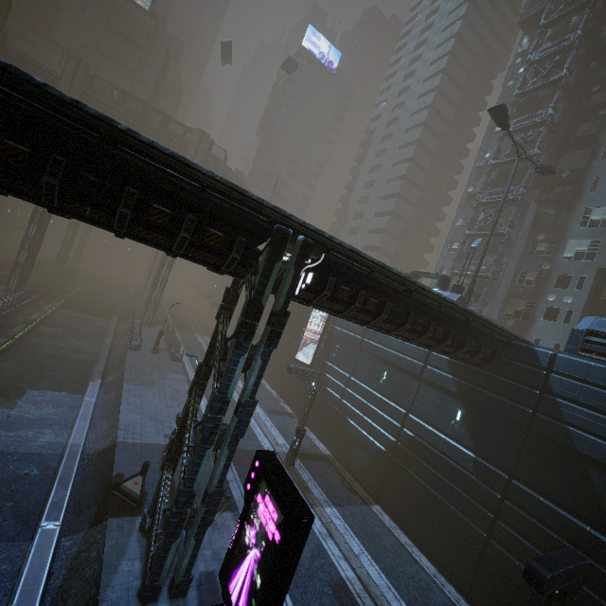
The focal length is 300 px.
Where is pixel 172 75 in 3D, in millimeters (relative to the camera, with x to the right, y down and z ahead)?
(-29729, -51999, 69188)

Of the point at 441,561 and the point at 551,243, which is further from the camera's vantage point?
the point at 551,243

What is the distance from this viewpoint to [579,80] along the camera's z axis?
1160 inches

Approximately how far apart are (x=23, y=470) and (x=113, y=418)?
502 cm

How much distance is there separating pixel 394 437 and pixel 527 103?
126 ft

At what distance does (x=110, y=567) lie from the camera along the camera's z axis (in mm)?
9734

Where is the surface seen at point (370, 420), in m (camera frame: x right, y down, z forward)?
(4.71, 8.20, 21.08)

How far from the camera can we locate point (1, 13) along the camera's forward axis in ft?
107

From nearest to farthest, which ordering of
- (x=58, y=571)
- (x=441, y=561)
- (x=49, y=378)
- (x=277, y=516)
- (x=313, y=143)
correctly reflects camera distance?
(x=277, y=516) < (x=58, y=571) < (x=441, y=561) < (x=49, y=378) < (x=313, y=143)

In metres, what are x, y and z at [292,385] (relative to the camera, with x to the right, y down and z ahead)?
(-1.10, 8.40, 30.70)

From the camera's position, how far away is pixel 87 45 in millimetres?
50688

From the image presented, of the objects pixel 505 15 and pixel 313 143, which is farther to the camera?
pixel 313 143

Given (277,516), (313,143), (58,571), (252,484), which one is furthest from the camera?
(313,143)

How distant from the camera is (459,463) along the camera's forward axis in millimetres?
15516

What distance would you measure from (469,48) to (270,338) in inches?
2575

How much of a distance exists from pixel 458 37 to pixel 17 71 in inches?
2582

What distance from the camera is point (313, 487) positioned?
18.1 meters

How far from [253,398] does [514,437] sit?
41.7 ft

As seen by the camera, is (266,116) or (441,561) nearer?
(441,561)

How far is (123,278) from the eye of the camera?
254ft

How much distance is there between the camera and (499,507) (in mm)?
13859

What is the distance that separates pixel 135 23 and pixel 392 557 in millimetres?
78892

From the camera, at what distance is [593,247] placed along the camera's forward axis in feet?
83.4
